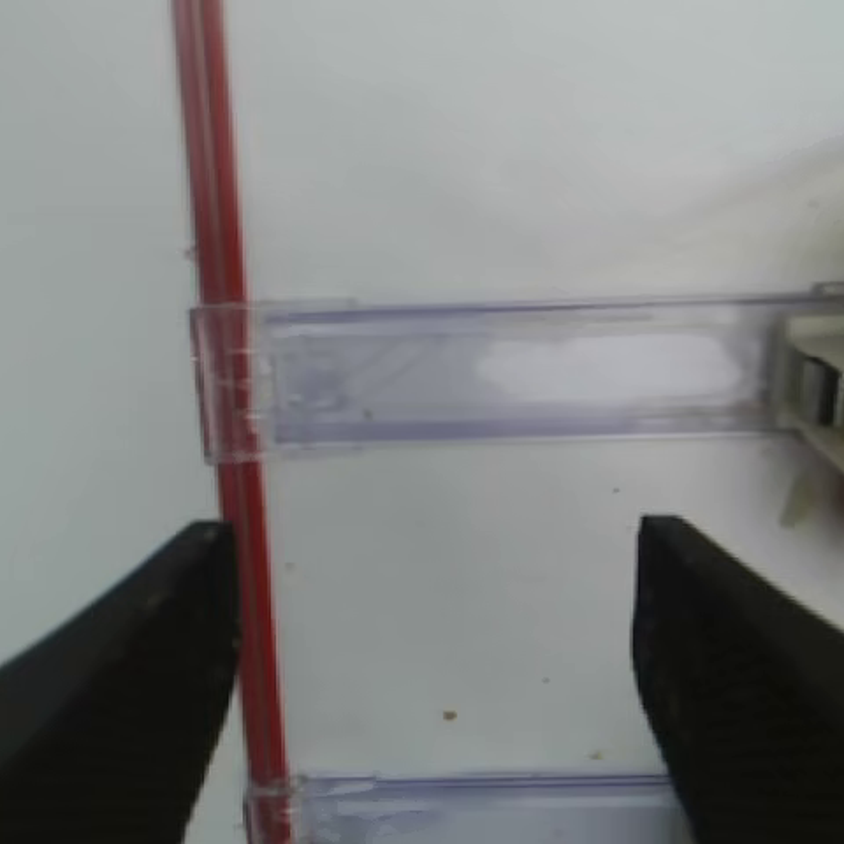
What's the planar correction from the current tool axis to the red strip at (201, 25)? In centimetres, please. 4.8 centimetres left / 7.3 centimetres up
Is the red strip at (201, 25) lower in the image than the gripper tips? no
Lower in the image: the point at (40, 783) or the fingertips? the point at (40, 783)
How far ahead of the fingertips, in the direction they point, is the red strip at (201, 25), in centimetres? 9.5 centimetres
